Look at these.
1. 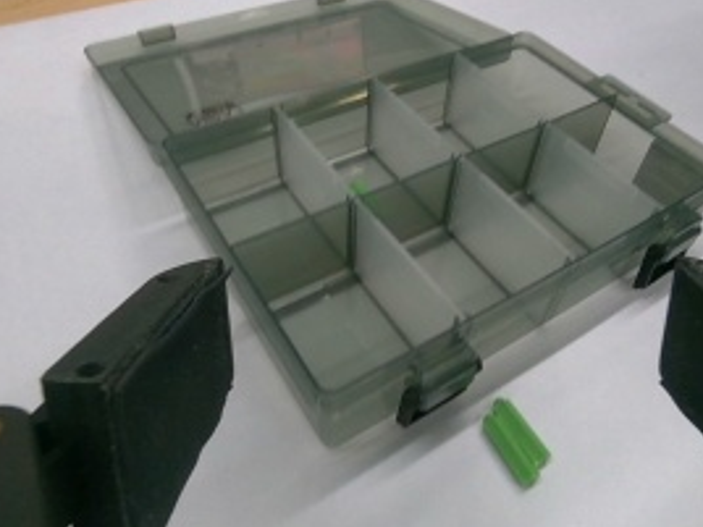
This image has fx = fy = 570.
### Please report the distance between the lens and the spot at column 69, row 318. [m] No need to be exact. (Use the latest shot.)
0.22 m

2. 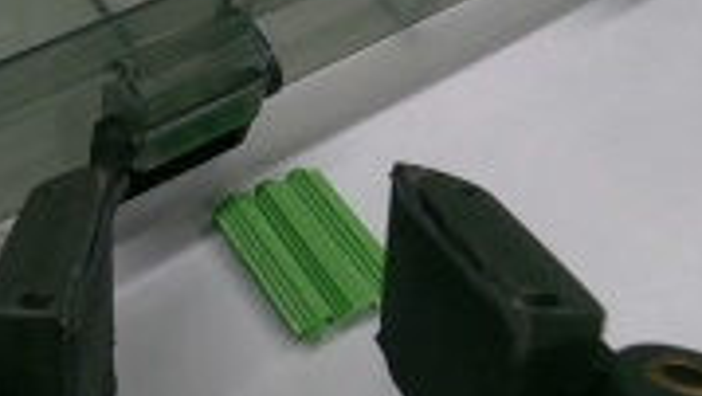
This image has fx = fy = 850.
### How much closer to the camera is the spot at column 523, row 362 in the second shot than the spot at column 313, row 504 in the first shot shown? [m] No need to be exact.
0.10 m

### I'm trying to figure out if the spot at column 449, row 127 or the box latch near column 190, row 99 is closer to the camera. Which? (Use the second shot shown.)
the box latch near column 190, row 99

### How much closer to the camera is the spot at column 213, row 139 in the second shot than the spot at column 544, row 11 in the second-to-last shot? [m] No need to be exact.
0.27 m

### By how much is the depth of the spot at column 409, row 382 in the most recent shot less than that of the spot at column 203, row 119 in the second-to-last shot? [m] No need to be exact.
0.18 m

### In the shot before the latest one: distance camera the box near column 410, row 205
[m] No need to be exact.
0.23 m

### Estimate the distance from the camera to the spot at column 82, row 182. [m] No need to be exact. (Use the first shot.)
0.27 m

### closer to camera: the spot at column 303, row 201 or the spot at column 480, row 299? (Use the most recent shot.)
the spot at column 480, row 299

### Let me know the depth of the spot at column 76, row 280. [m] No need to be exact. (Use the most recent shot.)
0.07 m

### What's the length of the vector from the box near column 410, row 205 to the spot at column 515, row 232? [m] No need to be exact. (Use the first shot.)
0.04 m

